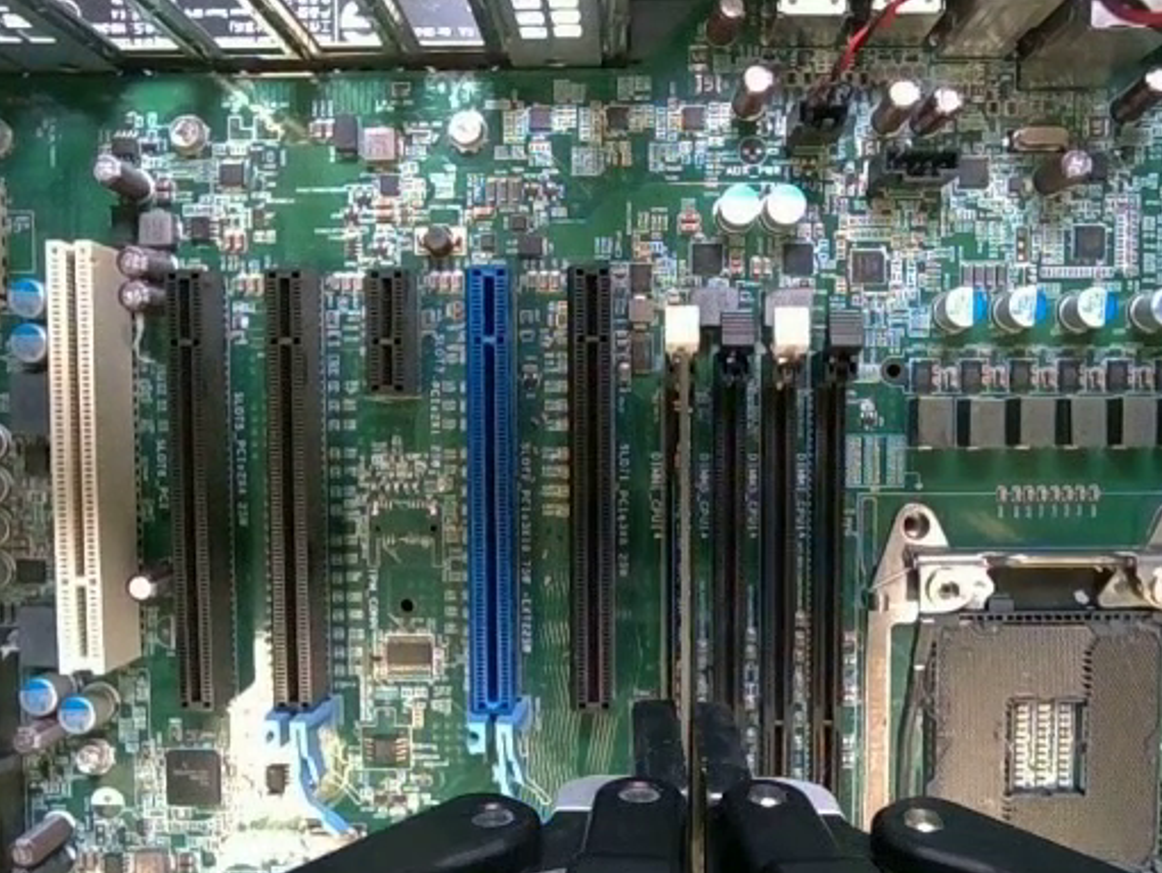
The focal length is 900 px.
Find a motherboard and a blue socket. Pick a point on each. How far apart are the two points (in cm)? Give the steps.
Motherboard: at (408, 605), depth ≈ 18.8 cm
Blue socket: at (491, 486), depth ≈ 18.0 cm
Gap across the image ≈ 3.1 cm
Depth gap = 18.8 - 18.0 = 0.8 cm
Total distance = √(gap across the image² + depth gap²) = √(3.1² + 0.8²) = 3.2 cm
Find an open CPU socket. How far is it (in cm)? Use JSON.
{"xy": [1046, 705], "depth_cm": 18.8}
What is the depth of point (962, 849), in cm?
9.5
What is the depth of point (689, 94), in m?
0.18
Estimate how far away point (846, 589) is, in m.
0.19
